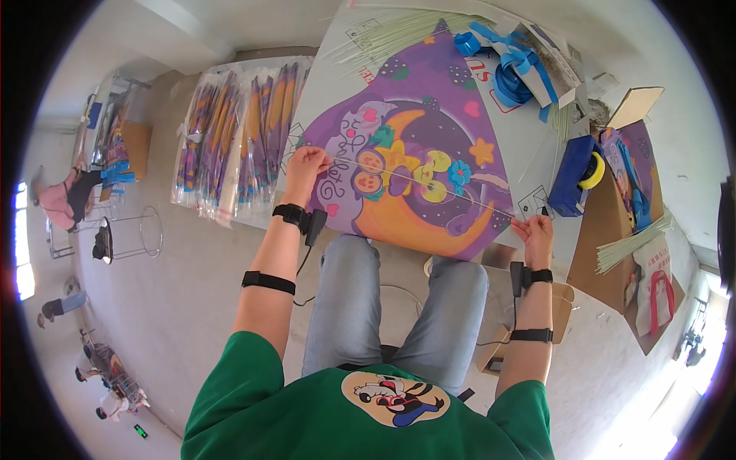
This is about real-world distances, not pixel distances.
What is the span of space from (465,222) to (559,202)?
238 millimetres

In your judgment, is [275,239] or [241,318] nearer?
[241,318]

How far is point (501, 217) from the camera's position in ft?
1.555

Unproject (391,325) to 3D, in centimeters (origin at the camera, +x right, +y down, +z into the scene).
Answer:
(7.1, 40.7, 101.7)

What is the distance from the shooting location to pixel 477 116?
44.6 centimetres

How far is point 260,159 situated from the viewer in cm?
80.3

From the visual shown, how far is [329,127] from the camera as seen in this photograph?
47.6 centimetres

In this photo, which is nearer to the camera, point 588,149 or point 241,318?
point 241,318

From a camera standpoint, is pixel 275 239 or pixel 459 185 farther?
pixel 459 185

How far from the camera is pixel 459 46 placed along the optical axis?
1.315ft

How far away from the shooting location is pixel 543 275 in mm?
369

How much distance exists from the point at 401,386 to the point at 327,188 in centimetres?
40.6

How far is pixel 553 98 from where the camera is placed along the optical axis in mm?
384

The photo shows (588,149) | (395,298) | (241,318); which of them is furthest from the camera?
(395,298)

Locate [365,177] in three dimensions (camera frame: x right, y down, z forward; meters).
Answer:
(-0.023, -0.123, 0.487)

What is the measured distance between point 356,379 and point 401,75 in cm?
60.2

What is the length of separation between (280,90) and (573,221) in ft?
3.627

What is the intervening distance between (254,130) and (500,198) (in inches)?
35.17

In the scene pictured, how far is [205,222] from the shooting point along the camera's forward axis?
0.967 m

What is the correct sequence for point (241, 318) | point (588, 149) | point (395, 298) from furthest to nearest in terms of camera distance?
1. point (395, 298)
2. point (588, 149)
3. point (241, 318)

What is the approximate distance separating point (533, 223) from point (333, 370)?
1.578ft

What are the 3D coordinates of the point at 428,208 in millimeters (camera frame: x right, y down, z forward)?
(109, -57, 486)

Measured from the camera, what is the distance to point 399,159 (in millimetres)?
476
